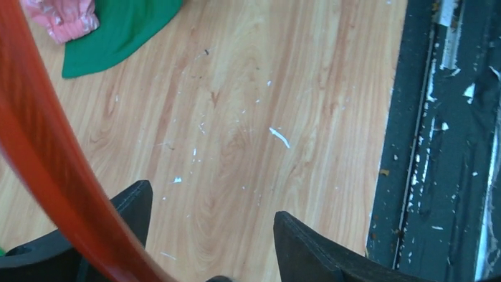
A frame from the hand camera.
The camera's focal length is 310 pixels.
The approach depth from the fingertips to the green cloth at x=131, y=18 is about 0.375 metres.
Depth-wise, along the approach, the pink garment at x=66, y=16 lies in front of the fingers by 0.386 metres.
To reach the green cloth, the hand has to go left.
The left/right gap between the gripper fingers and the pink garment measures 0.219 metres to the left.
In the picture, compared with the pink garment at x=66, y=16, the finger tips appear lower.
